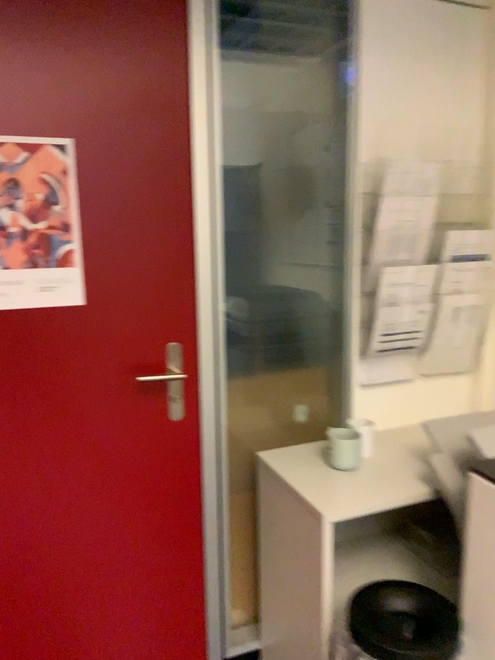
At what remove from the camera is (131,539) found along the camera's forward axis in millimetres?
1624

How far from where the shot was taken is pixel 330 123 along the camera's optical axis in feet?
5.85

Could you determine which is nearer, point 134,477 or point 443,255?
point 134,477

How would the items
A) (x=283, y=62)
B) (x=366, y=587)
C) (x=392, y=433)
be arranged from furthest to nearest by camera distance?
(x=283, y=62), (x=392, y=433), (x=366, y=587)

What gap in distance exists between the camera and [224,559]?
73.8 inches

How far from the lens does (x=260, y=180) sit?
177 centimetres

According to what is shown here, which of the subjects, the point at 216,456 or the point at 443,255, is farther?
the point at 443,255

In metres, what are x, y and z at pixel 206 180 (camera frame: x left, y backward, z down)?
(0.11, -1.56, -0.40)

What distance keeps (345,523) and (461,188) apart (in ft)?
3.94

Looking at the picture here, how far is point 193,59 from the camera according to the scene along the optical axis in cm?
149

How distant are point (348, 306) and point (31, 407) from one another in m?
1.00

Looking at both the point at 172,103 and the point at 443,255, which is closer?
the point at 172,103

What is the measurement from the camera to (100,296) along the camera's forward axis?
1.49 m

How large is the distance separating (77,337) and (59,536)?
0.56m

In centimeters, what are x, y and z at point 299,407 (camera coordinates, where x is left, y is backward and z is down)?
(-18, -193, 30)

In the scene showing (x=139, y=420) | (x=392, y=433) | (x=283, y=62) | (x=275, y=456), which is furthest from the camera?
(x=283, y=62)

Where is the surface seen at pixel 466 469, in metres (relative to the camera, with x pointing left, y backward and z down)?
(-0.49, -1.22, 0.32)

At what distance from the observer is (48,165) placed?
139 centimetres

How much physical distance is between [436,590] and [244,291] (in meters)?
1.05

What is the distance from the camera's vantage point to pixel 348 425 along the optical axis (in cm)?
181

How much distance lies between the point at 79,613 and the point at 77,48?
60.7 inches

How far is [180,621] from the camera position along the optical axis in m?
1.73

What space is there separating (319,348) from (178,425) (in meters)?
0.61
